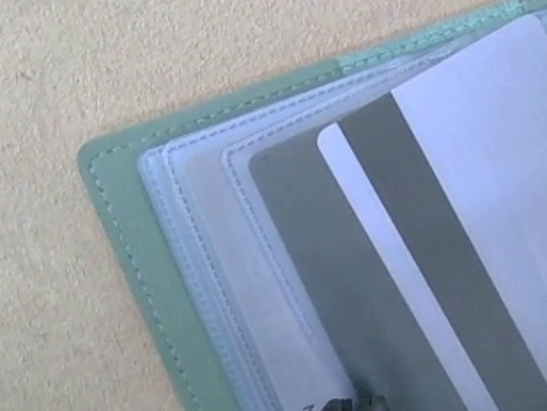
Q1. Quick one: depth of the spot at (41, 217)? Roughly is fine. Reply in plain English.
A1. The spot at (41, 217) sits about 6 inches away.

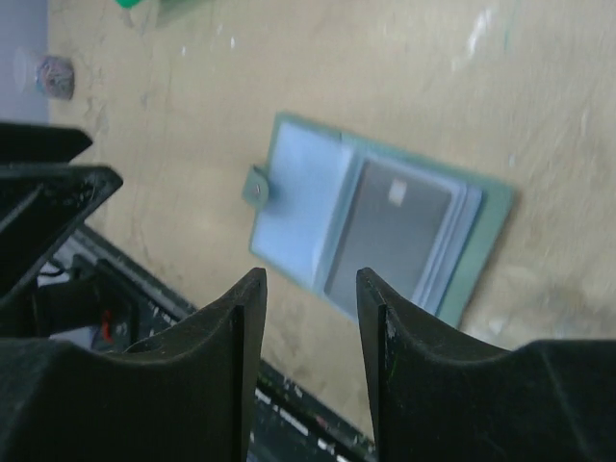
Q2. Quick one: depth of the spot at (238, 244)? Roughly is fine. Reply in plain English.
A2. The spot at (238, 244) sits about 12 inches away.

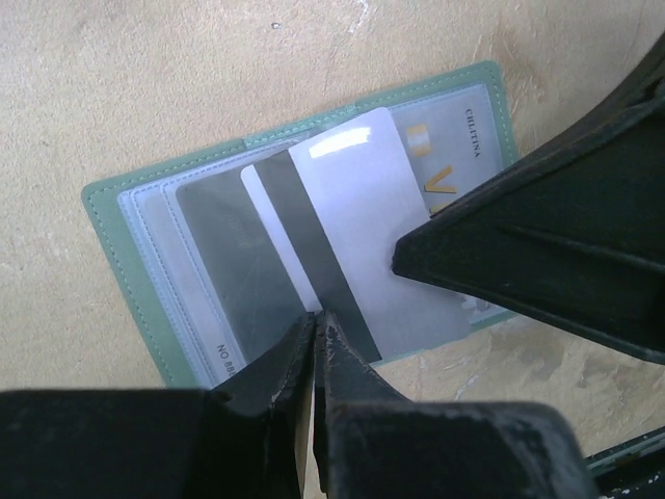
Q3. Quick one: depth of the spot at (327, 378)? Roughly is fine. Reply in plain English.
A3. The spot at (327, 378) sits about 3 inches away.

